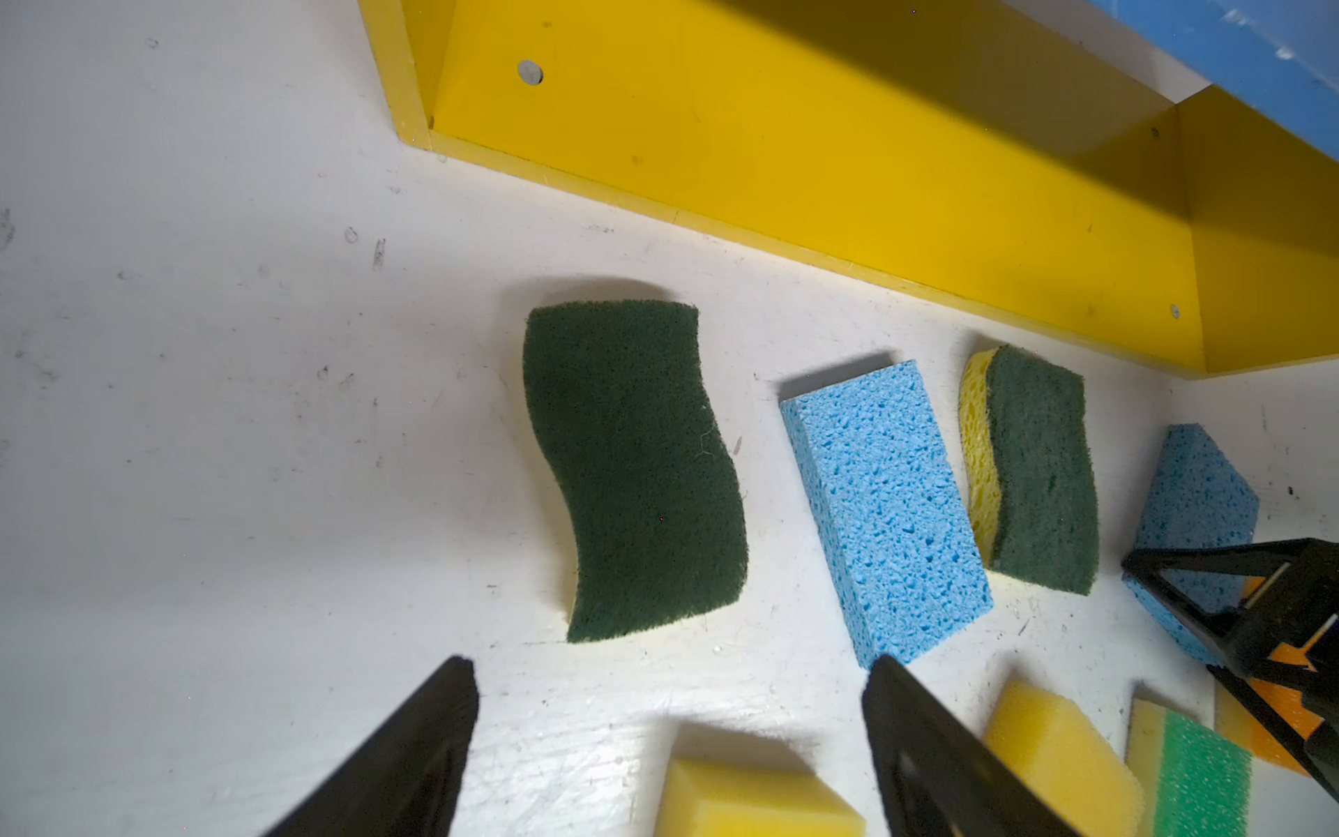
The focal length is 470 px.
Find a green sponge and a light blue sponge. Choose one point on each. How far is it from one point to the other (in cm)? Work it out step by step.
Green sponge: at (616, 396), depth ≈ 17.1 cm
Light blue sponge: at (886, 501), depth ≈ 21.6 cm
Offset across the image ≈ 12.7 cm
Depth offset = 21.6 - 17.1 = 4.5 cm
Distance = √(offset across the image² + depth offset²) = √(12.7² + 4.5²) = 13.5 cm
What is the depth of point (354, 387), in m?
0.165
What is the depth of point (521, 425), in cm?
18.2
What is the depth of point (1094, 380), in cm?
30.1
